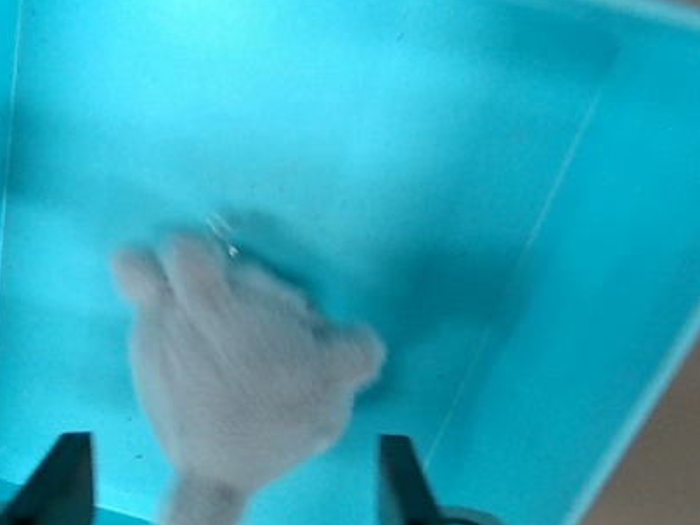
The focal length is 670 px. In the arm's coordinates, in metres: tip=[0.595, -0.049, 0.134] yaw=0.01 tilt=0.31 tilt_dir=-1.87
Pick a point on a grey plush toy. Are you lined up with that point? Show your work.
Grey plush toy: pixel (245, 375)
Going straight down, the gripper lands at: (270, 311)
Gap right in the picture ≈ -0.008 m
Gap up in the picture ≈ -0.018 m
Picture right, in the arm's axes = (cos(yaw), sin(yaw)) = (cos(0.01), sin(0.01)) = (1.000, 0.010)
Picture up, in the arm's axes = (-sin(yaw), cos(yaw)) = (-0.010, 1.000)
Move = gap right × picture right + gap up × picture up = -0.008 × (1.000, 0.010) + (-0.018) × (-0.010, 1.000) = (-0.008, -0.018) m
Target = tip + move = (0.595, -0.049) + (-0.008, -0.018) = (0.587, -0.067) m
Distance to move = √((-0.008)² + (-0.018)²) = 0.01970 m
Lined up (within 0.02 m)? 0.01970 < 0.02, so yes
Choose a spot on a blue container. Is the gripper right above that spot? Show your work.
Blue container: pixel (80, 49)
Going straight down, the gripper lands at: (270, 311)
Gap right in the picture ≈ -0.075 m
Gap up in the picture ≈ 0.090 m
Picture right, in the arm's axes = (cos(yaw), sin(yaw)) = (cos(0.01), sin(0.01)) = (1.000, 0.010)
Picture up, in the arm's axes = (-sin(yaw), cos(yaw)) = (-0.010, 1.000)
Move = gap right × picture right + gap up × picture up = -0.075 × (1.000, 0.010) + 0.090 × (-0.010, 1.000) = (-0.076, 0.089) m
Target = tip + move = (0.595, -0.049) + (-0.076, 0.089) = (0.519, 0.040) m
Distance to move = √((-0.076)² + 0.089²) = 0.117 m
Lined up (within 0.02 m)? 0.117 ≥ 0.02, so no
